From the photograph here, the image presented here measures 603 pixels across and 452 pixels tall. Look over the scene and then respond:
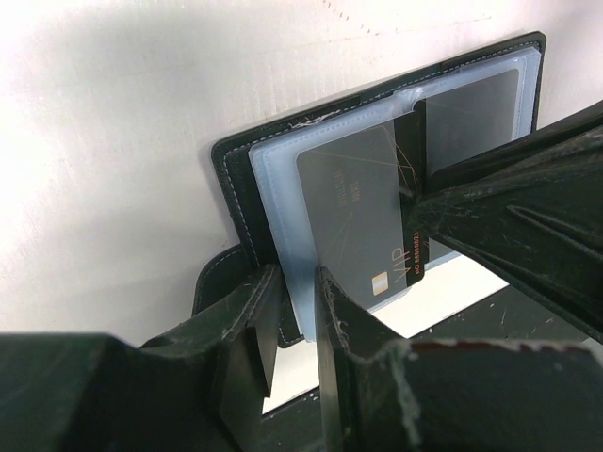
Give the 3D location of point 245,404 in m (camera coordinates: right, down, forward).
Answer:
(-0.014, 0.040, 0.083)

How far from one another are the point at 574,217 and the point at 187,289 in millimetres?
133

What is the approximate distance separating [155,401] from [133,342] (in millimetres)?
107

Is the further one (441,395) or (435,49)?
(435,49)

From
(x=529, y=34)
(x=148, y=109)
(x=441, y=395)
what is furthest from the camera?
(x=529, y=34)

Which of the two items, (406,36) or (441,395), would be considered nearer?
(441,395)

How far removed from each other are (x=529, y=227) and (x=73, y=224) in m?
0.146

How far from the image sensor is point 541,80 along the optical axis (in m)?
0.181

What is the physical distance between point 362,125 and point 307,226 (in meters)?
0.042

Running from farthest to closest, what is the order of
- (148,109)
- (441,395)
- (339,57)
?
(339,57) > (148,109) > (441,395)

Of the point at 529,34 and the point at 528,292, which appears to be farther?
the point at 529,34

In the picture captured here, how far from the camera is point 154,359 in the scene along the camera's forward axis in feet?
0.135

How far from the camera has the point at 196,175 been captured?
12.3 centimetres

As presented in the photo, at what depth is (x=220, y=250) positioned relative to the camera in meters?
0.138

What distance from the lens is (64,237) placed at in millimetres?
112

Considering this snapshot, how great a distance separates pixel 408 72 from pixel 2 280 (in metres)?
0.156

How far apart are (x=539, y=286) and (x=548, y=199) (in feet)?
0.100

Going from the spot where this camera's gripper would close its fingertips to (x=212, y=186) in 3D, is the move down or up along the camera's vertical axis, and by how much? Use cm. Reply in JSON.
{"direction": "up", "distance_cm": 3.1}

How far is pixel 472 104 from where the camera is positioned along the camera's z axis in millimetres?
154

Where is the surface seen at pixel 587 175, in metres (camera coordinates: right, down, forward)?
(0.082, -0.016, 0.106)

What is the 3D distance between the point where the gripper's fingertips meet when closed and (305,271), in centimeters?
0.5

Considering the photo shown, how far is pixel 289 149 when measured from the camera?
0.125 meters

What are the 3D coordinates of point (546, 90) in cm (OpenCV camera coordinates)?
(12.3, -7.1, 18.6)

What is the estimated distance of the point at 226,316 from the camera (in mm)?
88

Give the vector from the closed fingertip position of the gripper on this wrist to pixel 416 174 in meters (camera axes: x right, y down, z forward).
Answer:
(0.051, -0.039, 0.005)

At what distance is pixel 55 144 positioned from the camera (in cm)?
10.1

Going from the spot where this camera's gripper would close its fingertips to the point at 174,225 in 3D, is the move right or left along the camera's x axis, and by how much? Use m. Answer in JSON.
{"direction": "left", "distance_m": 0.040}
